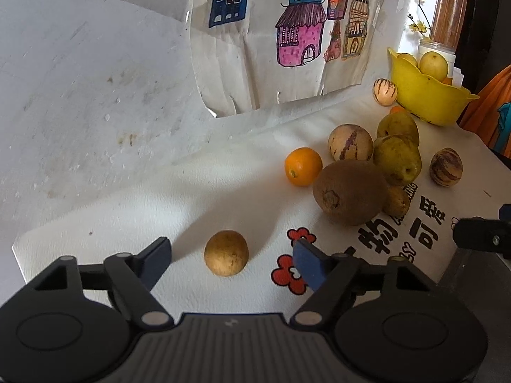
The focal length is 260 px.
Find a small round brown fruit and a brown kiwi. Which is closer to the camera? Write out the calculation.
Small round brown fruit: at (226, 253), depth ≈ 14.6 cm
Brown kiwi: at (349, 192), depth ≈ 17.2 cm
Comparison: 14.6 < 17.2
Closer: small round brown fruit
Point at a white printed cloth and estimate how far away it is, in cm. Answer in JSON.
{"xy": [123, 217], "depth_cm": 17.6}
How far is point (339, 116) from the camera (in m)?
0.35
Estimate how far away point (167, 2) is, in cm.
14.4
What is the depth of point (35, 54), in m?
0.11
